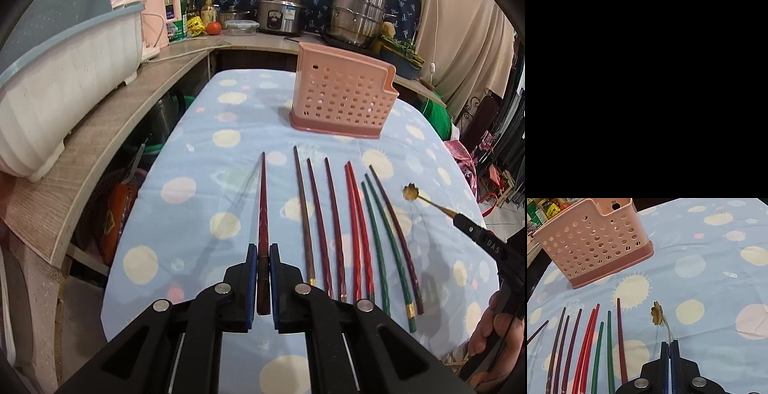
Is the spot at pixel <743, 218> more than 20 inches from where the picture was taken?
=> No
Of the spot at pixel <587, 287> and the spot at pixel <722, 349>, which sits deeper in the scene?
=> spot at pixel <587, 287>
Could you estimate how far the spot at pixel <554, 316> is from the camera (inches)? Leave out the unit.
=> 12.8
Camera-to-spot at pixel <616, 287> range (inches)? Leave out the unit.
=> 11.7
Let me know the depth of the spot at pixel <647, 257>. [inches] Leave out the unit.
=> 12.4
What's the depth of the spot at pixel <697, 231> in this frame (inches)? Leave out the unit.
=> 12.7
